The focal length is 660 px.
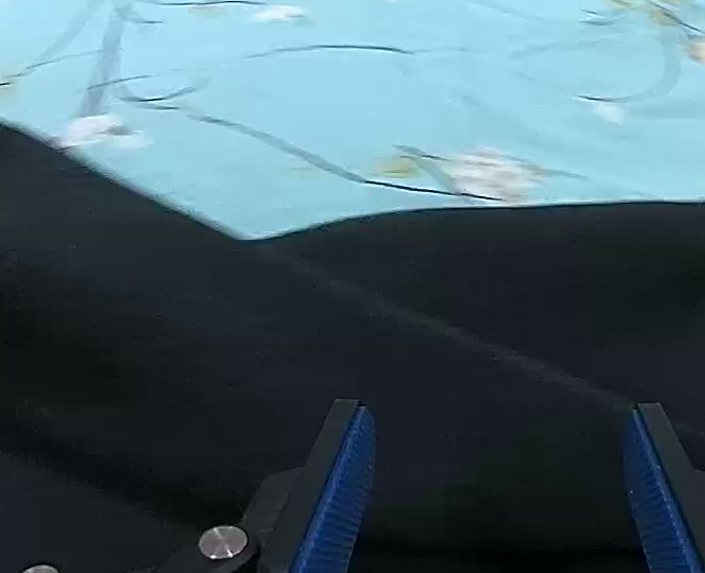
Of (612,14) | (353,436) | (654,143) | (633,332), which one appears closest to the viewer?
(353,436)

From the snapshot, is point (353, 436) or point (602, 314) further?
point (602, 314)

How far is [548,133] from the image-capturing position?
0.947ft

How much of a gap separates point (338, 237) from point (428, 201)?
0.07 metres

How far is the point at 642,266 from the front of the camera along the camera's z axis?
0.20 metres

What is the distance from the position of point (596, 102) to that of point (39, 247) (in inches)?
10.28

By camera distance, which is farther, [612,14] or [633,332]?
[612,14]

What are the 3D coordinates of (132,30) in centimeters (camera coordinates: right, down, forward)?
(-12.4, -13.3, 32.0)

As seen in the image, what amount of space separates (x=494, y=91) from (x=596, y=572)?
0.23 m

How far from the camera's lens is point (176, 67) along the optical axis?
30.2 cm

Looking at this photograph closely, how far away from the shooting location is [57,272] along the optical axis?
0.530 feet

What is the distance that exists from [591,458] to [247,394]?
9.2cm

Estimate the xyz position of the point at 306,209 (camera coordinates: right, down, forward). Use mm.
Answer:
(-18, -29, 252)

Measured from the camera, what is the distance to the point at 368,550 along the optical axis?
0.16 meters

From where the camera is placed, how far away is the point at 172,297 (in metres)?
0.16

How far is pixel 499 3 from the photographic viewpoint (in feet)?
1.17

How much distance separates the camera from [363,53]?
320mm
